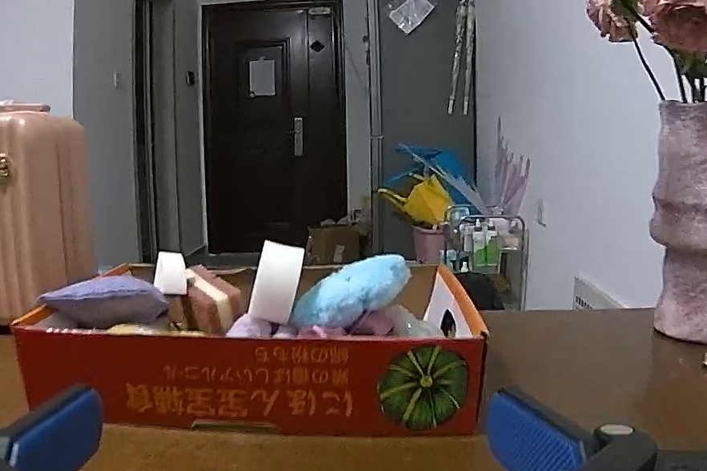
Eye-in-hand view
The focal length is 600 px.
The pale blue plush toy length?
Answer: 0.097 meters
